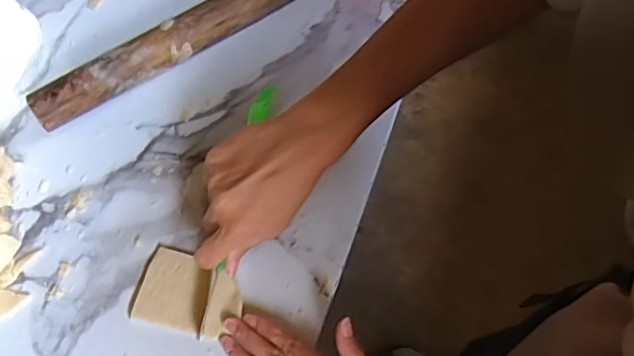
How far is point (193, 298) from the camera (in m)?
0.430
